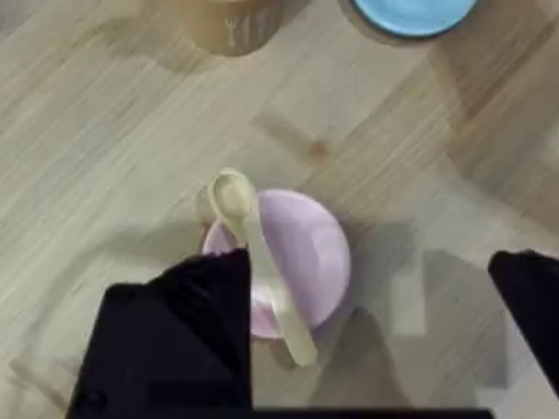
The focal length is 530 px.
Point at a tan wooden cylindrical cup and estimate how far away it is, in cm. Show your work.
Location: (245, 21)
Edges: (178, 6), (281, 6)
Apparent size = 281 - 178 = 103 px
Real size: about 5.5 cm
Depth = focal length * real size / apparent size = 530 * 5.5 / 103 = 28.3 cm
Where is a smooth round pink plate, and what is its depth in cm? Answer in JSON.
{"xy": [306, 239], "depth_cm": 29.0}
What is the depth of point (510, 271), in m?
0.18
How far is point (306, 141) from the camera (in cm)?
30.4
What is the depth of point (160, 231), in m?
0.29
